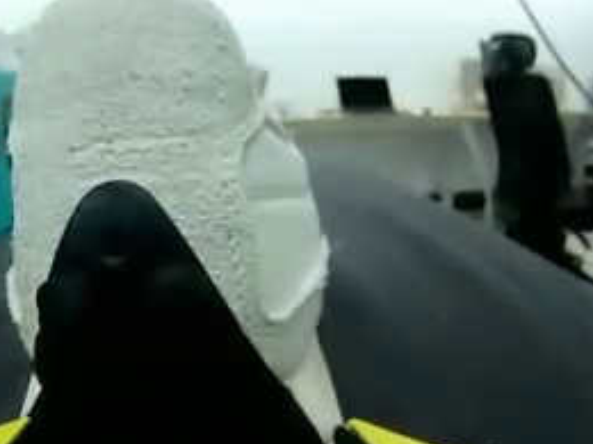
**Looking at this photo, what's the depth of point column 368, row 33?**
3.08 m

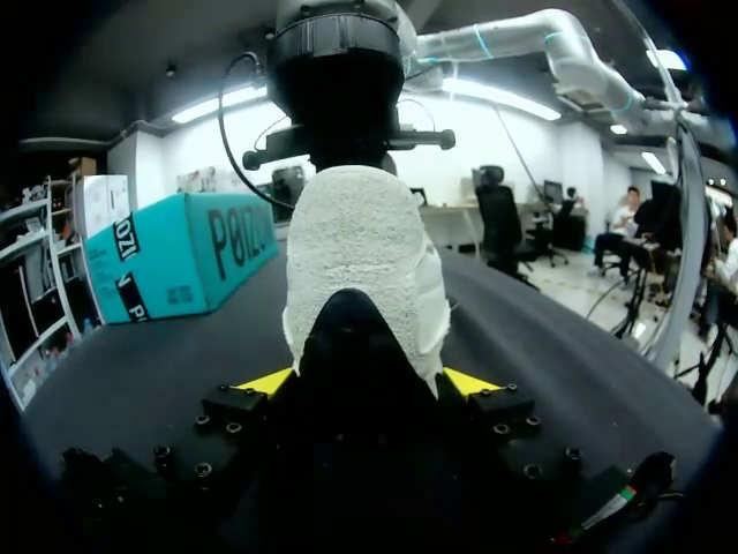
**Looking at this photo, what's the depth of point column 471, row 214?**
2.78 m

